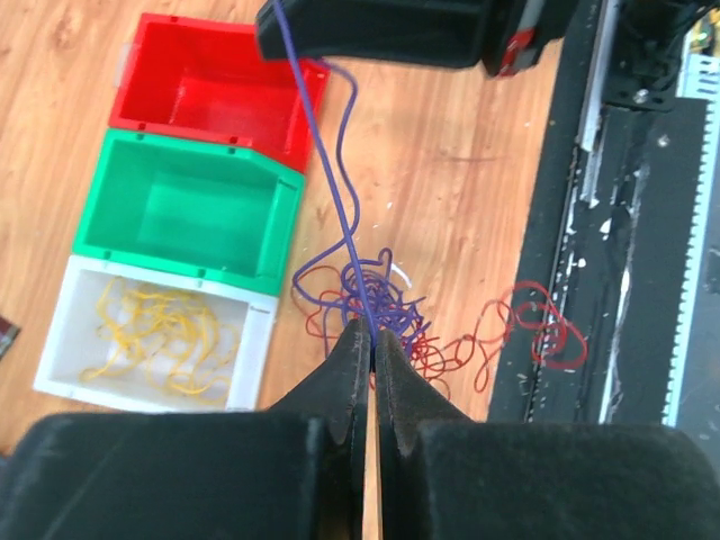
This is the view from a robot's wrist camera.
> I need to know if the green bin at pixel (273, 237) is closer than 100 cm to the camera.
Yes
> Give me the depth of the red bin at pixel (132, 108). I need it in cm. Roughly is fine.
It's 47 cm away.
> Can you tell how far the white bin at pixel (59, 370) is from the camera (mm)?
Its depth is about 430 mm.
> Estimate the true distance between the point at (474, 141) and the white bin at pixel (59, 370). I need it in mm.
447 mm
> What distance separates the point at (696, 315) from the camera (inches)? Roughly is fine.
Around 18 in.
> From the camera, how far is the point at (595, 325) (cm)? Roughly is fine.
Estimated at 46 cm.
